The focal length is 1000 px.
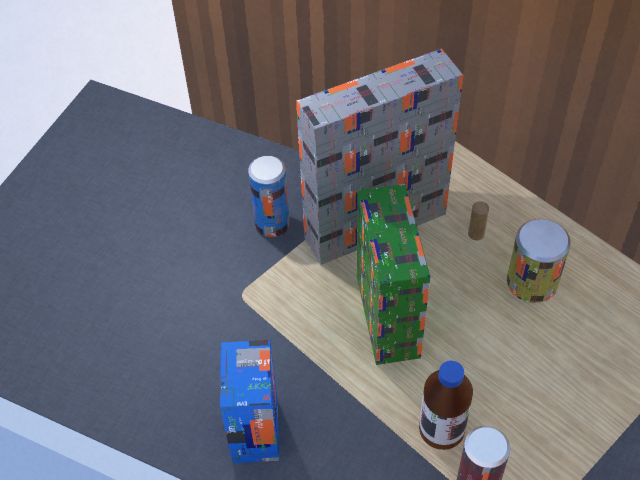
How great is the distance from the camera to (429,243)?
1499 mm

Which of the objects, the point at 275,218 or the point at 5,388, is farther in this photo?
the point at 275,218

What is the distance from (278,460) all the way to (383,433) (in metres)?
0.143

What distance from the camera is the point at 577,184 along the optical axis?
1.809m

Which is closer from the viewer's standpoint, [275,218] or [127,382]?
[127,382]

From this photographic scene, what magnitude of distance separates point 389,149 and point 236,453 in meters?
0.448

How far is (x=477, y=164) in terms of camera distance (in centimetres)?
159.0

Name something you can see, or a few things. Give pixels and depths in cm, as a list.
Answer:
- cylinder (478, 220): 146.2 cm

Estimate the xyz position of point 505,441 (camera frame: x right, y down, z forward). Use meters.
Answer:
(0.216, 0.235, 1.161)

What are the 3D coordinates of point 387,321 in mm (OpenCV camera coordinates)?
(87, 105, 1289)

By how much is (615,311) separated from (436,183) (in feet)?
1.029

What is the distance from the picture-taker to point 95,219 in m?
1.543

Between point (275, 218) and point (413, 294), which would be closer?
point (413, 294)

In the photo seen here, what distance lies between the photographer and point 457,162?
1.594 m

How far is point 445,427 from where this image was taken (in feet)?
4.094

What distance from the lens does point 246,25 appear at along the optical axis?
1879 millimetres

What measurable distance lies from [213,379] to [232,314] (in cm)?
10.7

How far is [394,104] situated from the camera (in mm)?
1276
